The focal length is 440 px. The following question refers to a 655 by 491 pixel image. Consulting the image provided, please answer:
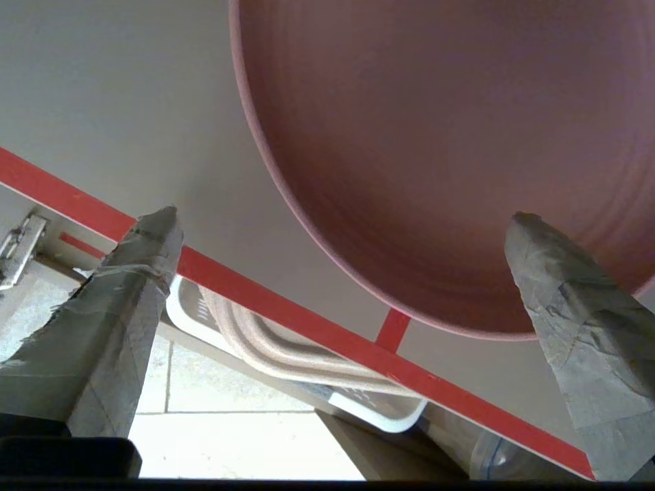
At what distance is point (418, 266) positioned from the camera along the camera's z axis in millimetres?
154

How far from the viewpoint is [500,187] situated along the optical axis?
17.0 centimetres

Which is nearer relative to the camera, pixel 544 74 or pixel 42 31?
pixel 42 31

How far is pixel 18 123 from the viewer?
0.13 metres

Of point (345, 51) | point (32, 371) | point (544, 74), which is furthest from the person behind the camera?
point (544, 74)

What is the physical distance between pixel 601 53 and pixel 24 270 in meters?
0.47

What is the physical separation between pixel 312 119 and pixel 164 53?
0.164ft

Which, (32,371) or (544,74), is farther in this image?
(544,74)

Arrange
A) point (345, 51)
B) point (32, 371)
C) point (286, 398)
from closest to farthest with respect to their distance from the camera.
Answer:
1. point (32, 371)
2. point (345, 51)
3. point (286, 398)

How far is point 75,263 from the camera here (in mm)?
498

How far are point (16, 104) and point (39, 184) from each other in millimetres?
24

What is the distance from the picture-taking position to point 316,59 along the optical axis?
14.5 centimetres

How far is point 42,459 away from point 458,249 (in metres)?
0.14

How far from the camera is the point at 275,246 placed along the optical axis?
15.0 centimetres

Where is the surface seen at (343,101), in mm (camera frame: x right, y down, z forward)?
(5, -49, 151)

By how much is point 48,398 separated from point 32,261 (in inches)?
18.01

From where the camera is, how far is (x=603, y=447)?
0.284ft

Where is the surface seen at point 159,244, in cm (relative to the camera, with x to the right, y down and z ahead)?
(-4.2, 0.0, 10.8)

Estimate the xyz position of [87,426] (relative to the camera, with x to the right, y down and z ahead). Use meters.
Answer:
(-0.040, 0.031, 0.072)

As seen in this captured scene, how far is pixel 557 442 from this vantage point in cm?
18.9

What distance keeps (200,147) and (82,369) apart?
85 millimetres

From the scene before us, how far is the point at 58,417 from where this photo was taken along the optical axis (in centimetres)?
6.6

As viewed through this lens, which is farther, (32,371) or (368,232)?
(368,232)
